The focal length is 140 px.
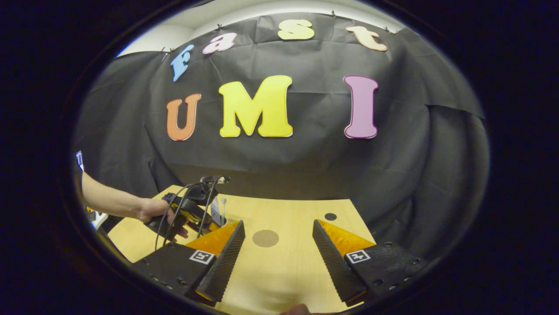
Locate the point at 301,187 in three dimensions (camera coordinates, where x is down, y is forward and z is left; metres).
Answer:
(0.136, 0.633, -0.097)

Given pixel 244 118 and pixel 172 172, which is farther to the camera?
pixel 172 172

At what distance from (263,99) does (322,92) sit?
0.831 ft

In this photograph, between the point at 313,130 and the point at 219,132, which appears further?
the point at 219,132

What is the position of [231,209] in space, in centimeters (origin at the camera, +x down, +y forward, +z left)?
(24.5, 56.9, 22.0)

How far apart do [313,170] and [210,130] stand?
0.55 metres

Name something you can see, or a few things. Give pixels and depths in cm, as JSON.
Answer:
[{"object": "black cloth wall", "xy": [305, 157], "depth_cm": 57.8}]

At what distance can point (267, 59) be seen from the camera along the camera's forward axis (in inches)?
19.60

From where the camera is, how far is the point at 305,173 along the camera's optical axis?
1.980ft

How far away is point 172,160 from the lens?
0.70m

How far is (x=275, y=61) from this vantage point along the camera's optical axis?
1.631 ft

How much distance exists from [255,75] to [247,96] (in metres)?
0.13

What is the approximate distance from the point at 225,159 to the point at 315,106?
49.3 cm

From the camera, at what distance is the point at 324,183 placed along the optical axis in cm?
61.3

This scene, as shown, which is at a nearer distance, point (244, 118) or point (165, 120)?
point (244, 118)

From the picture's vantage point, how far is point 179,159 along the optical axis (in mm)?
683

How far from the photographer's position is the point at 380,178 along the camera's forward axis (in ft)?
1.80

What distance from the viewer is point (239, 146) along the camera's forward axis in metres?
0.62
